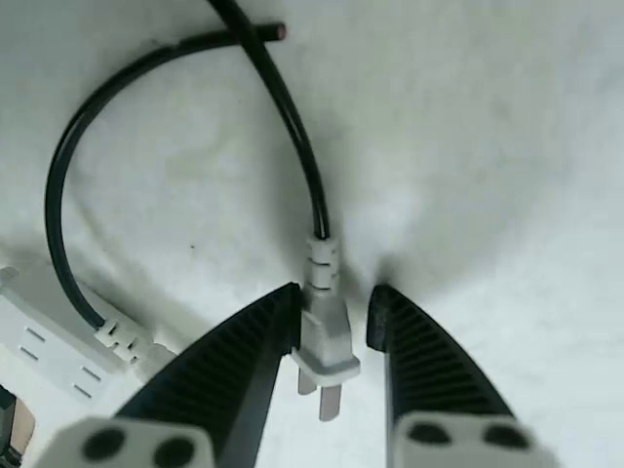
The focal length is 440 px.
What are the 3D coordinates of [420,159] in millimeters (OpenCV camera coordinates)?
(25, -19, 109)

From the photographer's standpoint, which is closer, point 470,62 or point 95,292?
point 470,62

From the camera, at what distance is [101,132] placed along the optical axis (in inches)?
5.20

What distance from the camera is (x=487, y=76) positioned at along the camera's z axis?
0.312ft

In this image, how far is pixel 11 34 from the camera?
0.392 ft

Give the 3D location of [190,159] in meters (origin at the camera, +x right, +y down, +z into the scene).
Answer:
(-0.038, -0.022, 0.127)

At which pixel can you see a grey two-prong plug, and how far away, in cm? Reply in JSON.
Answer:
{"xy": [327, 341], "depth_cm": 12.5}

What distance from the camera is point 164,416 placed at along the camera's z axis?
0.083 meters

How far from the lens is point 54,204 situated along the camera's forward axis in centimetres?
14.0

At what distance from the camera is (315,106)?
0.110 meters

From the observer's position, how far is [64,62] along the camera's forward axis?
0.390 feet

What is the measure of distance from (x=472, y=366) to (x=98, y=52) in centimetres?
11.9

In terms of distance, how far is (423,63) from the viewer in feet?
0.320

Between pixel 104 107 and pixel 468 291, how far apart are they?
0.117m

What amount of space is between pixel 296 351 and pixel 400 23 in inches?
3.60

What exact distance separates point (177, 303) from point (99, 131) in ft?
0.216

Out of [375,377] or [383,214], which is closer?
[383,214]

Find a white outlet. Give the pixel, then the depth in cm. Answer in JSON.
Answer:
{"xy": [39, 352], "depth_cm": 15.5}
